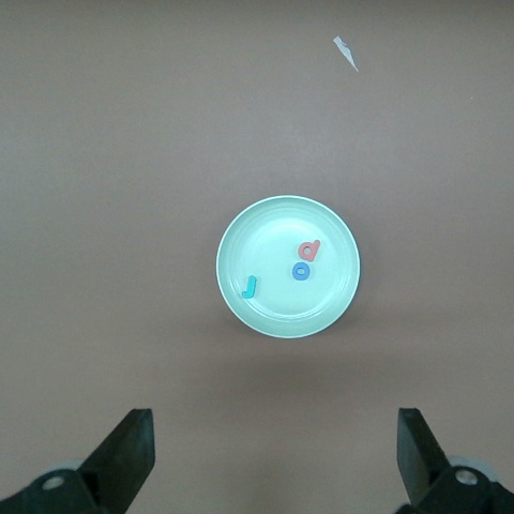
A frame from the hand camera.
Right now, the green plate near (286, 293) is 16.9 in from the gripper tips.
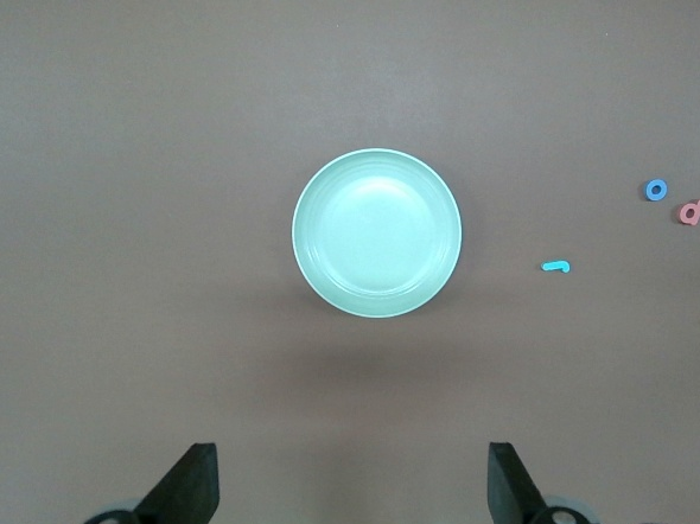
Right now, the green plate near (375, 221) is 16.1 in from the gripper tips.
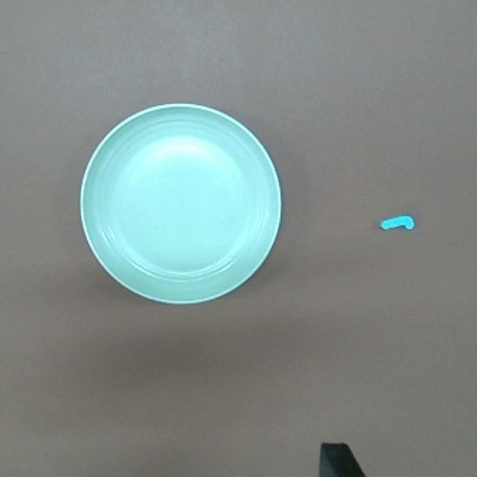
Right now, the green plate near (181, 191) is 16.2 in from the gripper tips.
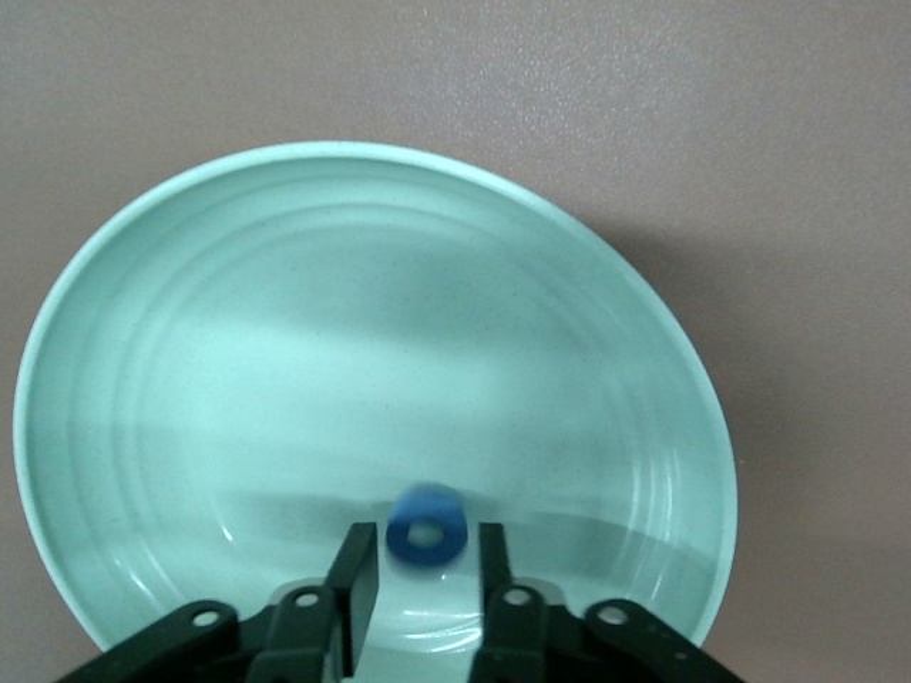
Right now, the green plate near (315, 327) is 2.9 in from the gripper tips.
